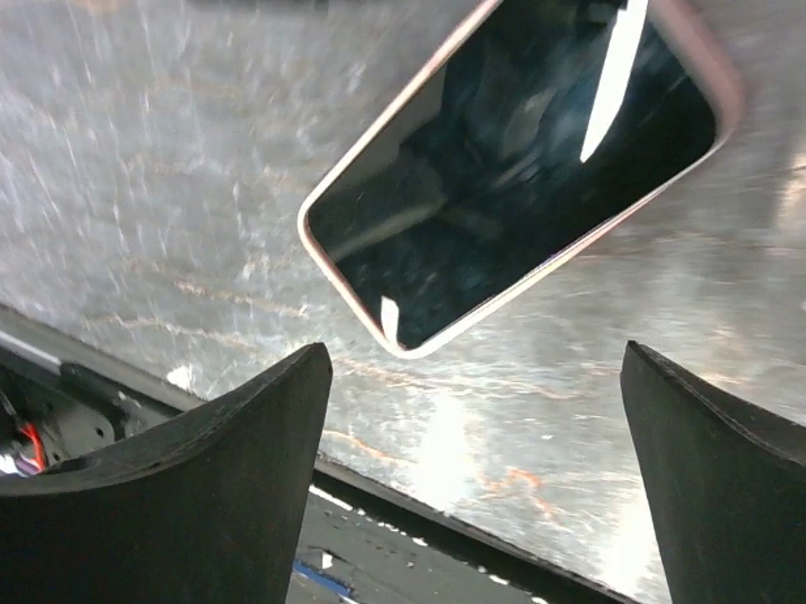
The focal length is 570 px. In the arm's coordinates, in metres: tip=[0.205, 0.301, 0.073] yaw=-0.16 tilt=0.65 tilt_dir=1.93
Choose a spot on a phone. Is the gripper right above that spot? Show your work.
Phone: at (571, 101)
Where the gripper would land: (538, 286)
Offset right in the picture ≈ 0.012 m
Offset up in the picture ≈ 0.065 m
Picture right, in the arm's axes = (cos(yaw), sin(yaw)) = (cos(-0.16), sin(-0.16)) = (0.987, -0.159)
Picture up, in the arm's axes = (-sin(yaw), cos(yaw)) = (0.159, 0.987)
Move = offset right · picture right + offset up · picture up = 0.012 · (0.987, -0.159) + 0.065 · (0.159, 0.987) = (0.022, 0.062) m
New position = tip + move = (0.205, 0.301) + (0.022, 0.062) = (0.227, 0.363) m
Length of the move = √(0.022² + 0.062²) = 0.066 m
Lined up (within 0.02 m)? 0.066 ≥ 0.02, so no
